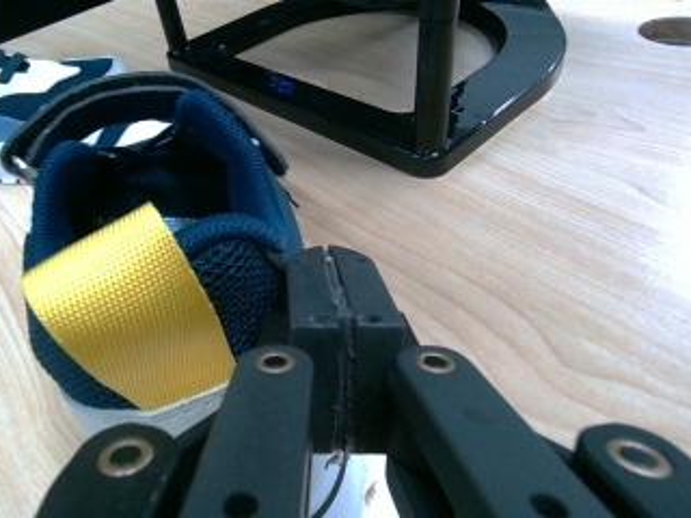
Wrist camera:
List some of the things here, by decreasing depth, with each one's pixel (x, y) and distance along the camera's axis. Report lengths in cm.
1. black metal stand: [448, 124], 25.2 cm
2. blue sneaker: [160, 238], 10.8 cm

